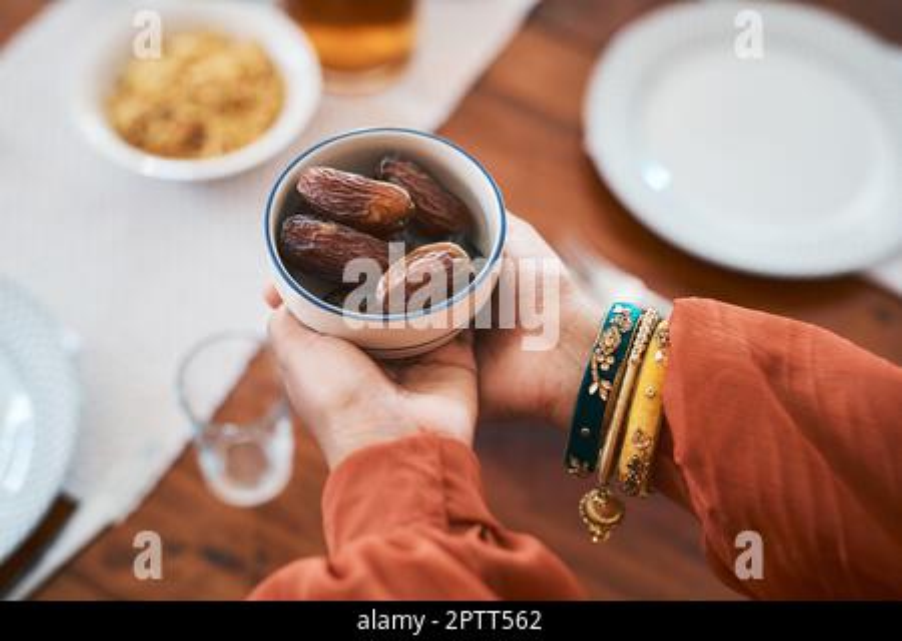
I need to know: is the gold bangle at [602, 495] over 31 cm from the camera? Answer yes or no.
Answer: yes
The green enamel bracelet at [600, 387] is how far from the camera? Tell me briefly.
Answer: The green enamel bracelet at [600, 387] sits about 65.3 cm away.
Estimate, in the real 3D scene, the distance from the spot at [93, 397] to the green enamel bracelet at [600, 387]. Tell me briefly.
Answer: roughly 27.1 cm
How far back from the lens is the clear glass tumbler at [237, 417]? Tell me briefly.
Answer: Estimated at 77.1 cm.
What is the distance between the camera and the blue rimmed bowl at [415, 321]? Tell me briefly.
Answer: The blue rimmed bowl at [415, 321] sits about 59.2 cm away.
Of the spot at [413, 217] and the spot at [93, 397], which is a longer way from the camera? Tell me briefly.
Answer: My answer is the spot at [93, 397].
